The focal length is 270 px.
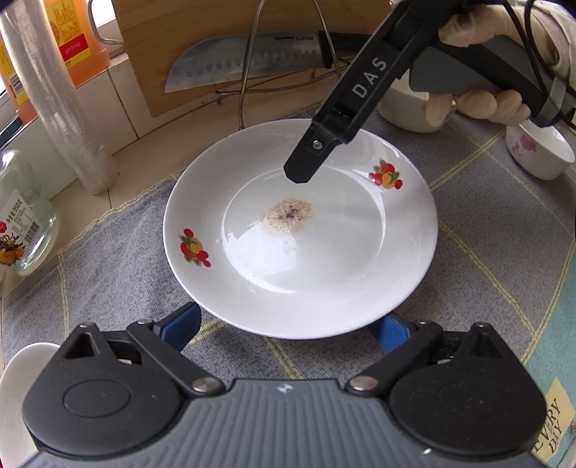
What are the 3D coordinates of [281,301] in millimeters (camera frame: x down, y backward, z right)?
(35, -155, -2)

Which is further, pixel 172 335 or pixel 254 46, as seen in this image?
pixel 254 46

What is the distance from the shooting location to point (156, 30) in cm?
16.7

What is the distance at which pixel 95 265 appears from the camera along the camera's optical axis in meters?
0.189

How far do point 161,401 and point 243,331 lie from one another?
108mm

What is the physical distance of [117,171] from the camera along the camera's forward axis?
10.13 inches

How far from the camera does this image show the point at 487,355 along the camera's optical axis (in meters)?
0.068

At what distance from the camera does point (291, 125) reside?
21.7 cm

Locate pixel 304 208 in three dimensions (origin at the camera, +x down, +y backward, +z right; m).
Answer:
(-0.025, -0.197, 0.014)

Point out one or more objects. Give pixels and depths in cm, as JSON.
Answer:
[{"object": "grey cloth", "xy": [107, 281], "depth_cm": 18.1}, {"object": "plate", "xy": [302, 230], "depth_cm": 18.7}]

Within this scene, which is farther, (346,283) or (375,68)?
(346,283)

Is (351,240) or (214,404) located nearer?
(214,404)

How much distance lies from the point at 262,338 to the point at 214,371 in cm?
3.6

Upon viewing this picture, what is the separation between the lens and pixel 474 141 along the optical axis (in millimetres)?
246

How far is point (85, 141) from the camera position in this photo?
0.201 meters

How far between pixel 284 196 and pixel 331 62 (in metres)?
0.193

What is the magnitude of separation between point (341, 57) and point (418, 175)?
0.677 feet

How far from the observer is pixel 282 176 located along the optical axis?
0.214m
